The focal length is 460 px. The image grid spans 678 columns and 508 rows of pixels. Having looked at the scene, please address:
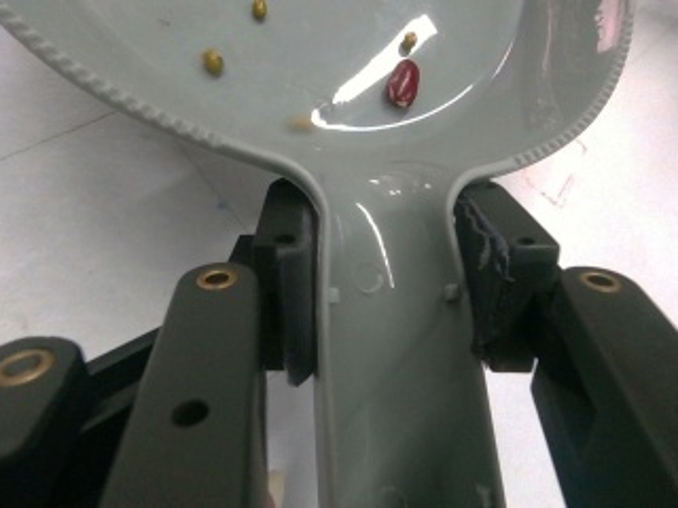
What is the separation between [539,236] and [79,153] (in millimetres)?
126

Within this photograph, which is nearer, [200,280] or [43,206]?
[200,280]

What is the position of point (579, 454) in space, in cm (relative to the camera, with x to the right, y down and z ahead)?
(3.4, 2.8, 6.3)

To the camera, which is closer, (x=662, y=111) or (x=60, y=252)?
(x=60, y=252)

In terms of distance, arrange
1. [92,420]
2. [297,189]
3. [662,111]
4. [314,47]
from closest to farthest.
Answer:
[92,420] < [297,189] < [314,47] < [662,111]

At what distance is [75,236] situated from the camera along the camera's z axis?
127mm

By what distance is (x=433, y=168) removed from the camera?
97 millimetres

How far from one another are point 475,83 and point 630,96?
17.0cm

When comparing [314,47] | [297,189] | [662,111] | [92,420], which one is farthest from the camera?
[662,111]

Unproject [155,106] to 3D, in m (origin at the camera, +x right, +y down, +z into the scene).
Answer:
(-0.031, -0.025, 0.079)

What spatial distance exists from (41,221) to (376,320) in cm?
9.9

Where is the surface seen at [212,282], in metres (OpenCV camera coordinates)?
(-0.020, 0.005, 0.074)

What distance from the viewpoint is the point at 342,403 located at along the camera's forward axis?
7.8cm

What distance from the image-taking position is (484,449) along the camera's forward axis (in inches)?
2.94

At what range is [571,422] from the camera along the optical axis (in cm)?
6.6

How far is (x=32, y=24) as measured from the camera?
73 millimetres

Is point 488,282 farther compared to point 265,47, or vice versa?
point 265,47

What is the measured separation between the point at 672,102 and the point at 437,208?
245 mm

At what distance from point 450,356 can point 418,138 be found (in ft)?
0.189

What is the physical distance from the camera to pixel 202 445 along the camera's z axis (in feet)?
0.152

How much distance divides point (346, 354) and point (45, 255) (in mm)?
91

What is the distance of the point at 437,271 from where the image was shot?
3.41 inches

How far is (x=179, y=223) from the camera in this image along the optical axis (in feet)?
0.452
